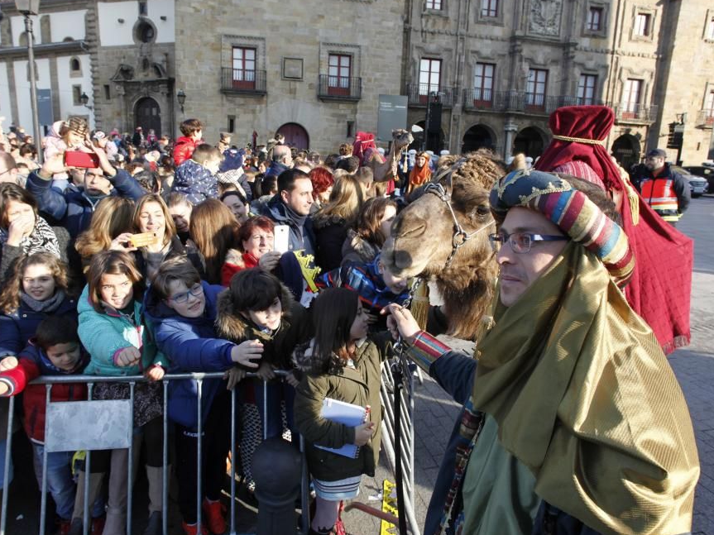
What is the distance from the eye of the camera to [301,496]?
9.20 ft

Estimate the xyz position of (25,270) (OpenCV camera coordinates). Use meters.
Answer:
(-2.07, 0.02, 2.85)

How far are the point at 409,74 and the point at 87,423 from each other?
28686mm

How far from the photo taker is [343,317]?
2376mm

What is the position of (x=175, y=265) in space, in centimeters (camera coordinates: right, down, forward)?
(-109, -2, 281)

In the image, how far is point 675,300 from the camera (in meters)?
2.62

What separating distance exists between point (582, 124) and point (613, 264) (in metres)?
1.82

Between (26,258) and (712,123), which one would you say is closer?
(26,258)

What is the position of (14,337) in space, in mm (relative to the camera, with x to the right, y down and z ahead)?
(-2056, 422, 2750)

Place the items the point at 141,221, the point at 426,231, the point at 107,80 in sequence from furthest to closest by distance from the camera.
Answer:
the point at 107,80 > the point at 141,221 > the point at 426,231

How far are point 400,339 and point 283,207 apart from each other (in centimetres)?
235

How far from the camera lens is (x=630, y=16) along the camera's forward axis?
30985mm

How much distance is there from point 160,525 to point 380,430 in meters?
1.48

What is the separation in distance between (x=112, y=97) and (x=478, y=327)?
32287 millimetres

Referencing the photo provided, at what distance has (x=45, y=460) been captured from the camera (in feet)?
8.37

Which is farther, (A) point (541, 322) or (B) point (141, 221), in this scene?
(B) point (141, 221)

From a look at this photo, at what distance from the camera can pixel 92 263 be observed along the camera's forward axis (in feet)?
9.45

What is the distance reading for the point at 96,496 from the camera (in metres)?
2.84

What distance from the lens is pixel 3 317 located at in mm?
2805

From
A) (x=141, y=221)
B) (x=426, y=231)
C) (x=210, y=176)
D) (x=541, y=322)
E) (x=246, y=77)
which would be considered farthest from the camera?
(x=246, y=77)

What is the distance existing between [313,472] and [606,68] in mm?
35766

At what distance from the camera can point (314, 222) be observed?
4254 millimetres
